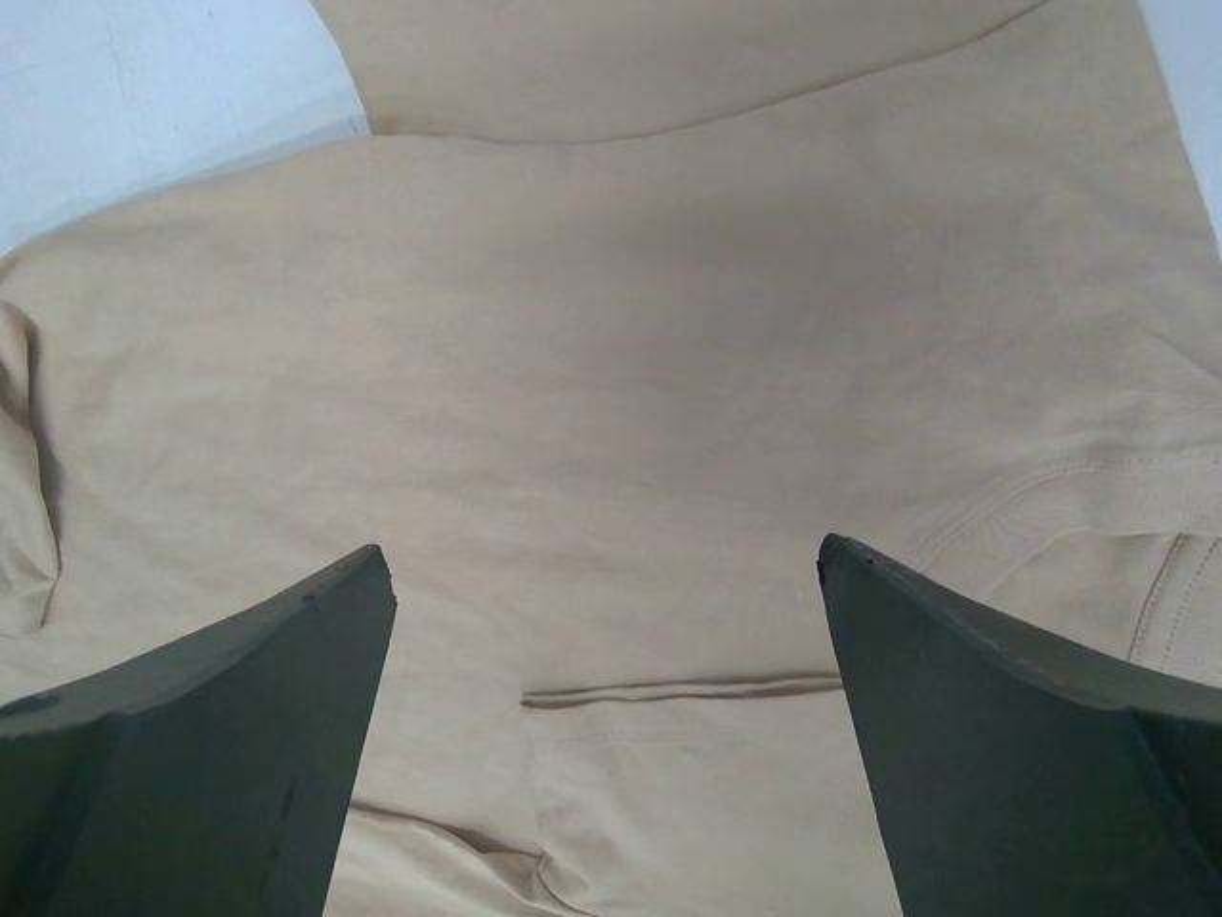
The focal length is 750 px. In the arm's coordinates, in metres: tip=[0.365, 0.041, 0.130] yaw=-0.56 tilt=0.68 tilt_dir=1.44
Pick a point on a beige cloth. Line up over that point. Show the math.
Beige cloth: pixel (898, 310)
Going straight down, the gripper lands at: (722, 427)
Offset right in the picture ≈ 0.054 m
Offset up in the picture ≈ 0.041 m
Picture right, in the arm's axes = (cos(yaw), sin(yaw)) = (cos(-0.56), sin(-0.56)) = (0.847, -0.531)
Picture up, in the arm's axes = (-sin(yaw), cos(yaw)) = (0.531, 0.847)
Move = offset right * picture right + offset up * picture up = 0.054 * (0.847, -0.531) + 0.041 * (0.531, 0.847) = (0.068, 0.006) m
New position = tip + move = (0.365, 0.041) + (0.068, 0.006) = (0.433, 0.047) m
Length of the move = sqrt(0.068^2 + 0.006^2) = 0.068 m
Already lined up (within 0.02 m)? 0.068 >= 0.02, so no
